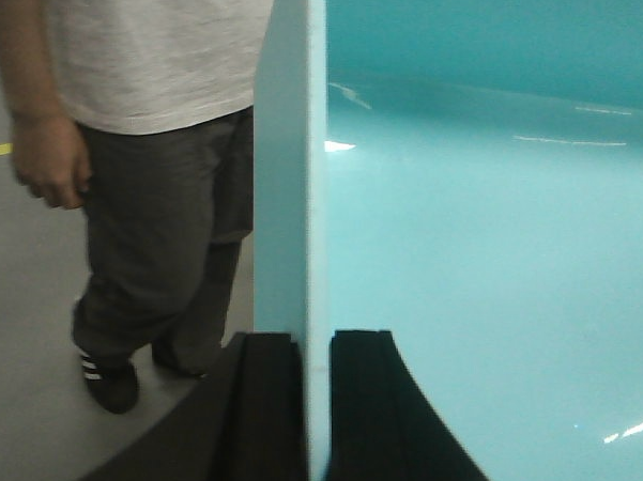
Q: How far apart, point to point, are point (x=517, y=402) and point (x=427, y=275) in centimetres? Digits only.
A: 6.4
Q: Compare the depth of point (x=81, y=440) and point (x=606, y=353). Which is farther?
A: point (x=81, y=440)
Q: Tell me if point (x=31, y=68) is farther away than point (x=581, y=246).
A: yes
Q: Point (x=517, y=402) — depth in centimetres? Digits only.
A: 23.2
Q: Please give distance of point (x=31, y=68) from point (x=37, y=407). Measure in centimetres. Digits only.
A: 81.5
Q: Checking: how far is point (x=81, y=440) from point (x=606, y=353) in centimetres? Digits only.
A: 109.6
